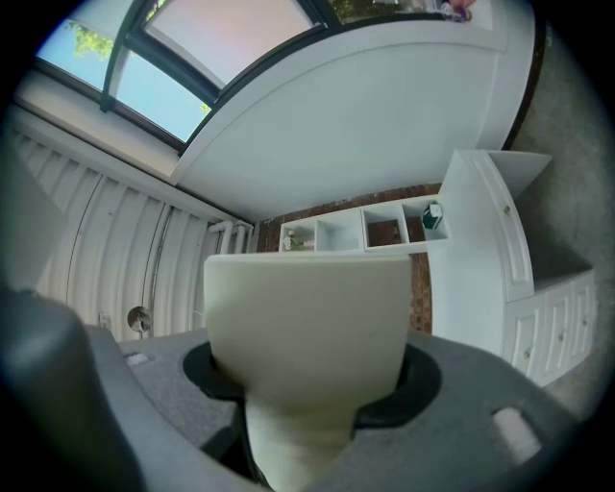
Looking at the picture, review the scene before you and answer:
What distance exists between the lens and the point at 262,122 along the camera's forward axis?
0.699m

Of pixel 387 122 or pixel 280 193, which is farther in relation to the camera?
pixel 280 193

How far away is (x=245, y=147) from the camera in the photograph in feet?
2.828

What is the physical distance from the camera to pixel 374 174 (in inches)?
42.05

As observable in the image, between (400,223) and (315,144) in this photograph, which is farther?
(400,223)

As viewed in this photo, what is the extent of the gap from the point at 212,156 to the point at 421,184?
1.798 meters

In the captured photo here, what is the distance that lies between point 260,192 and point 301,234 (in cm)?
58.8

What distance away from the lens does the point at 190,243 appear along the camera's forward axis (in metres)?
1.438

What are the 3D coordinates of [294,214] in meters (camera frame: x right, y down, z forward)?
(-0.170, -0.356, 1.700)

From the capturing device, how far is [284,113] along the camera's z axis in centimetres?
65.6

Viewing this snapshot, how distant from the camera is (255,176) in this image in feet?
3.750

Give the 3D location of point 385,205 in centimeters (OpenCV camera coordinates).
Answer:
(51.5, -26.5, 88.8)

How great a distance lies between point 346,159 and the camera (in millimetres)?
954

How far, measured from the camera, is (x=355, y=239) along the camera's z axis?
118.5 centimetres

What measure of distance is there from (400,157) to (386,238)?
655 mm

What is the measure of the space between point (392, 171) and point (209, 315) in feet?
4.435

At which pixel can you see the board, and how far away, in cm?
(307, 307), 5.4 cm

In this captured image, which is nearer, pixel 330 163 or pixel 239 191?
pixel 330 163
